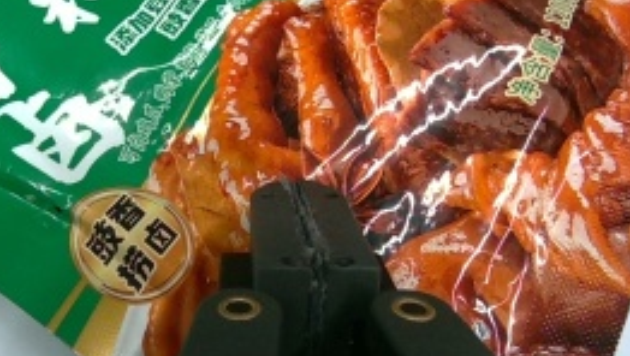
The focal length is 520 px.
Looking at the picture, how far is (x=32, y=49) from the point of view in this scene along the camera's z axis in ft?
0.39

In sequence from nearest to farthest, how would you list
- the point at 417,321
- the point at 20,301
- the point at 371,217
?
the point at 417,321, the point at 20,301, the point at 371,217

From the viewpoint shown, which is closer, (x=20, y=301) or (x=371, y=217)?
(x=20, y=301)

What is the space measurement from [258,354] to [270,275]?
1.6cm

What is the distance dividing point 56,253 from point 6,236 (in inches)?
0.43

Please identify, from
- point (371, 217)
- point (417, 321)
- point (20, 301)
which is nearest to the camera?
point (417, 321)

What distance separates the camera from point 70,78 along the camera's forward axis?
116 mm

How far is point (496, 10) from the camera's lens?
0.14 meters

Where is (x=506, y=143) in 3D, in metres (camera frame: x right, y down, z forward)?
(0.042, -0.008, 0.123)

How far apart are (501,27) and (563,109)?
0.99 inches

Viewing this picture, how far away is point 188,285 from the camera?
0.10m

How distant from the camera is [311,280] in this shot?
7.4 cm

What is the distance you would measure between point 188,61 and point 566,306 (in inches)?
3.80

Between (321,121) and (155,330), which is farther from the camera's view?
(321,121)

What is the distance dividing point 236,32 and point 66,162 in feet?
0.17

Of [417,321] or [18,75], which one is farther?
[18,75]

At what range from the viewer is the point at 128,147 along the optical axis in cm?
11.3

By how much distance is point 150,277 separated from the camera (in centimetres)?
10.3

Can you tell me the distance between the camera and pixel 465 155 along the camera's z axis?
0.12m

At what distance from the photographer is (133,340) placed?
0.10m

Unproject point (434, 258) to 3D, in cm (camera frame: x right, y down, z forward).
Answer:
(2.4, 1.7, 11.2)

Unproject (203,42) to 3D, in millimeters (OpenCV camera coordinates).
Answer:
(-27, -33, 124)

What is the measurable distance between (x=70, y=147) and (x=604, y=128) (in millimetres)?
122
